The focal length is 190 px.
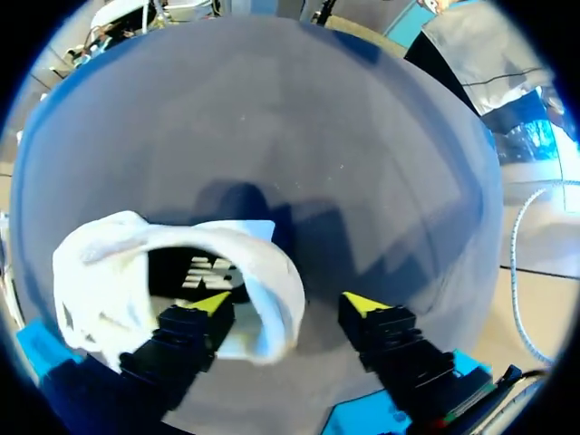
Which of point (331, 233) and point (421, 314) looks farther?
point (421, 314)

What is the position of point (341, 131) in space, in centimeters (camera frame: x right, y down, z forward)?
(6.0, -10.2, 19.5)

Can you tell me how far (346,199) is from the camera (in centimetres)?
19.7

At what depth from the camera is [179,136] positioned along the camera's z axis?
16.5 centimetres

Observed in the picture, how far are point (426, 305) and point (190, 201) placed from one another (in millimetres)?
355

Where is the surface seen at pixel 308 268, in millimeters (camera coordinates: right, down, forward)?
(20, 47, 190)

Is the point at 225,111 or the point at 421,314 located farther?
the point at 421,314

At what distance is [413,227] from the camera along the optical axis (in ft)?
0.707

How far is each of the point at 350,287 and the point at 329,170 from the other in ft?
0.428

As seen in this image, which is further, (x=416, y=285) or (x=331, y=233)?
(x=416, y=285)

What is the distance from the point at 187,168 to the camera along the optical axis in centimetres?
16.8

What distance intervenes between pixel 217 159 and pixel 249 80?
0.106 meters

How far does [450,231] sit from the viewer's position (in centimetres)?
23.3

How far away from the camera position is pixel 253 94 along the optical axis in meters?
0.177

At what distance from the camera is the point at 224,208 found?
0.175 metres

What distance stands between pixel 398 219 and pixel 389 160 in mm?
74

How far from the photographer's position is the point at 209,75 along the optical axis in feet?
0.548
